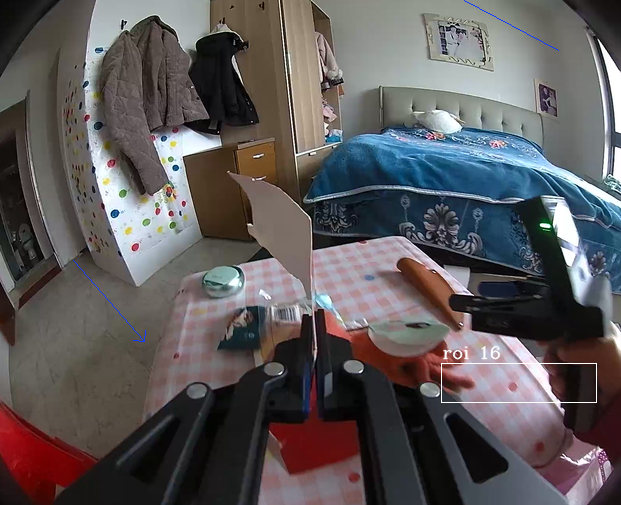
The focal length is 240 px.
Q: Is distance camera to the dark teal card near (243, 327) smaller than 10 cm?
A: No.
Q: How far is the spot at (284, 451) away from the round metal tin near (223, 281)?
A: 25.3 cm.
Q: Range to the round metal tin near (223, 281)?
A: 34.2 cm.
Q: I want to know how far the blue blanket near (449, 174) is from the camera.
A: 45.0 cm.
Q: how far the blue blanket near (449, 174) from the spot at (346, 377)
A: 52.3 cm.
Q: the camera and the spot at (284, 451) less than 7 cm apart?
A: No.
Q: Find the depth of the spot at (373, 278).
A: 35.8 cm.
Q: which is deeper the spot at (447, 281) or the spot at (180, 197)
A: The spot at (180, 197).
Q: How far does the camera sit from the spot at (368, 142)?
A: 52.2 cm.
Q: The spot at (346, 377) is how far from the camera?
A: 7.3 cm.
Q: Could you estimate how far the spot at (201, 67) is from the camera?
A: 111.6 cm.
